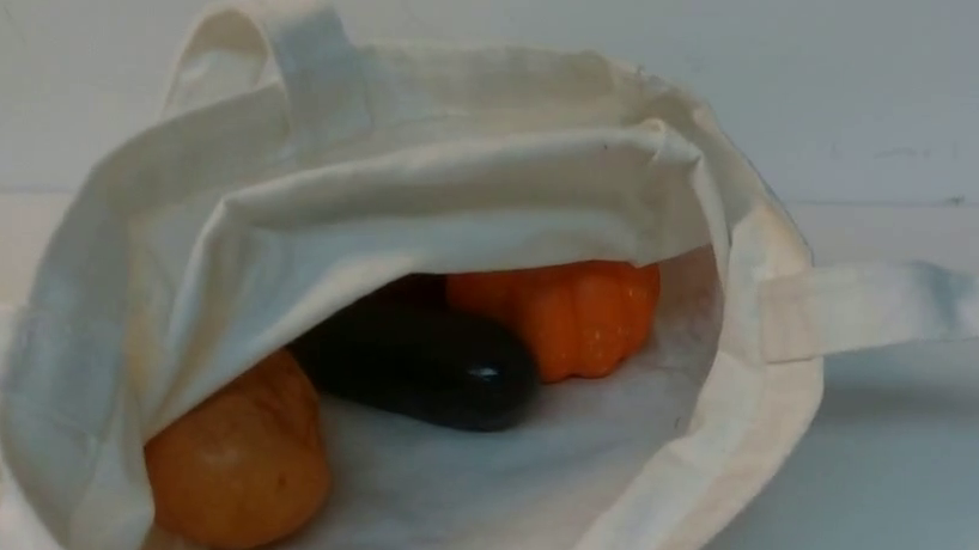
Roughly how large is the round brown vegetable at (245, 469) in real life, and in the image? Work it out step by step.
Real size: about 5.7 cm
Opposite edges: (160, 529), (320, 418)
Size in pixels = sqrt((320 - 160)^2 + (529 - 418)^2) = 195 px
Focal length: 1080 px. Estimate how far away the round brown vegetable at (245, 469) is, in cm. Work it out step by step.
Distance = focal length * real size / size in pixels = 1080 * 5.7 / 195 = 31.6 cm
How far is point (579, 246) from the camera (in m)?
0.38
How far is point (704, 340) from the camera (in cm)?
42.9
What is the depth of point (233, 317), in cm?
31.3
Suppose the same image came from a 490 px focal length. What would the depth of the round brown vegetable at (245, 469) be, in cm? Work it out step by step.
Distance = focal length * real size / size in pixels = 490 * 5.7 / 195 = 14.3 cm
